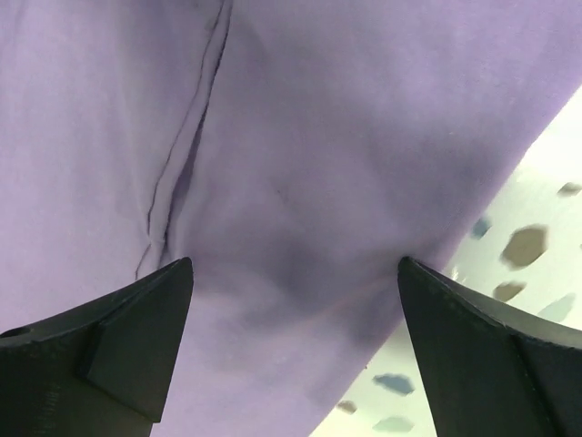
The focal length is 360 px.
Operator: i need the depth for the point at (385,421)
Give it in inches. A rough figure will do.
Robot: Around 7 inches.
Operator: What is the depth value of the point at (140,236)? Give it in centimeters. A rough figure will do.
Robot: 17 centimeters or so.
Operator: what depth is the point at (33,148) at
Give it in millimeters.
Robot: It's about 167 millimeters away.
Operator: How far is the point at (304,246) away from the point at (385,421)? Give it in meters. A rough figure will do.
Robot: approx 0.11 meters
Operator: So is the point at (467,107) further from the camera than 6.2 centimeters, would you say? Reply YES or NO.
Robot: YES
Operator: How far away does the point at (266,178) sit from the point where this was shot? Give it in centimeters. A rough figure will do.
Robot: Looks like 15 centimeters.
